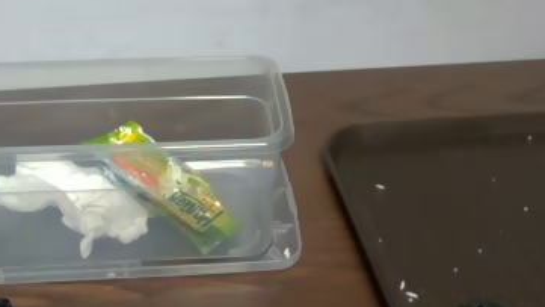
Could you estimate how much farther the surface at (409, 102) is from the camera than the yellow-green wrapper seen at (171, 186)? Tell me briefly.
Answer: Roughly 10.5 in farther from the camera.
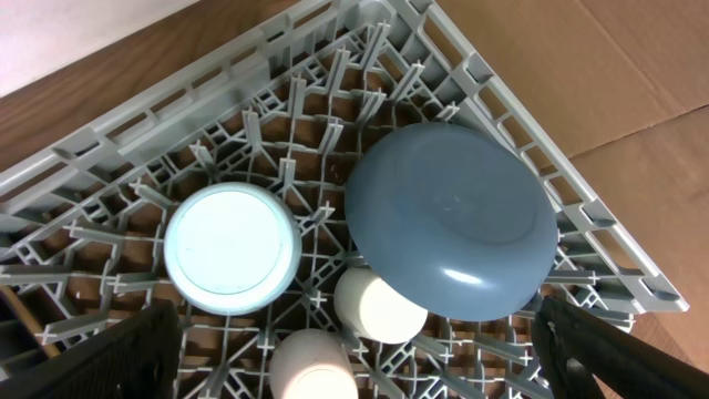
Could you estimate how much farther the surface at (162, 29) is from the camera than the light blue bowl seen at (232, 246)? Tell me briefly.
Answer: Roughly 4.9 in farther from the camera.
